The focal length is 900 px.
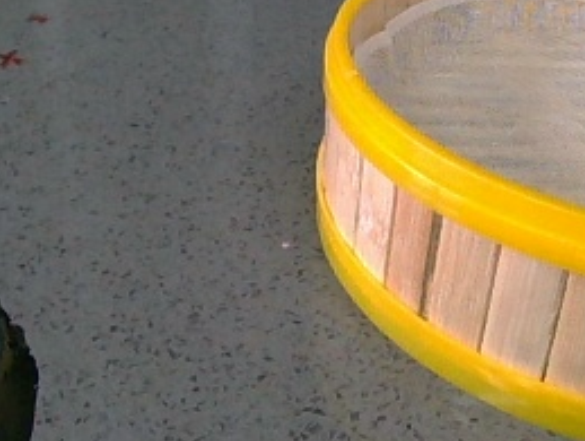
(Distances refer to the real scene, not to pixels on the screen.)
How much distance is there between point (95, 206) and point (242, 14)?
0.186 m

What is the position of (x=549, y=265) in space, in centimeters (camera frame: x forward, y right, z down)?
(21.7, 6.2, 1.1)

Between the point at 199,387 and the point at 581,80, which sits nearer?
the point at 199,387

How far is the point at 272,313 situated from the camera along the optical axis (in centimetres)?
27.9

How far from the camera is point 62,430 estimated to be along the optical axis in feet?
0.787

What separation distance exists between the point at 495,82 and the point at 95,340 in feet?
0.599

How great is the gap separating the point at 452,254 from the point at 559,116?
0.398 ft

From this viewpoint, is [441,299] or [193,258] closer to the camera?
[441,299]

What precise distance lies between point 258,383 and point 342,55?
0.339ft

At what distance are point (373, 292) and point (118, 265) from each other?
3.34 inches

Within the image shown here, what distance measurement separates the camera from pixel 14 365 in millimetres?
94

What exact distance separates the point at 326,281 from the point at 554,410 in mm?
85

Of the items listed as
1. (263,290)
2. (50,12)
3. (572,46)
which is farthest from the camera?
(50,12)

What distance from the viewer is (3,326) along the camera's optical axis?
106mm

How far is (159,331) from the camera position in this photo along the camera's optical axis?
0.271 m

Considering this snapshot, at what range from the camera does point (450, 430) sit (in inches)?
9.53

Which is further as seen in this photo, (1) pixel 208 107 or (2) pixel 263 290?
(1) pixel 208 107

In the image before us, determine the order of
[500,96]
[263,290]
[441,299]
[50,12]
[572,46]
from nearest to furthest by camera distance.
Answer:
1. [441,299]
2. [263,290]
3. [500,96]
4. [572,46]
5. [50,12]

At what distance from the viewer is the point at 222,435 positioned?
23.9 cm

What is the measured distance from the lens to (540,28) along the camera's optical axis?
0.380 m

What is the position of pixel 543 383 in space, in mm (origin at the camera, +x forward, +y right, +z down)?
(237, 66, 43)

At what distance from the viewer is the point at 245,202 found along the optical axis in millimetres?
328

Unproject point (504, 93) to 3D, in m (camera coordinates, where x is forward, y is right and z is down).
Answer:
(0.342, 0.082, -0.049)
